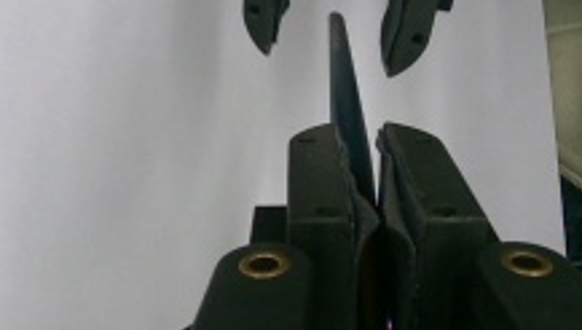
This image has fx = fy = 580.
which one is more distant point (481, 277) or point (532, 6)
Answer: Point (532, 6).
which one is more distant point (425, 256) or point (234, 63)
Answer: Point (234, 63).
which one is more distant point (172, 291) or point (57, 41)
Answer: Point (57, 41).
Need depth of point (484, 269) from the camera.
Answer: Around 7.4 centimetres.
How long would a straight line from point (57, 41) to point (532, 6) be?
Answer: Around 21.0 centimetres.
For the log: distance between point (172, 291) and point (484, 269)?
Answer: Around 16.5 centimetres.
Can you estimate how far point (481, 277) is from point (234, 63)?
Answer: Around 19.3 centimetres.
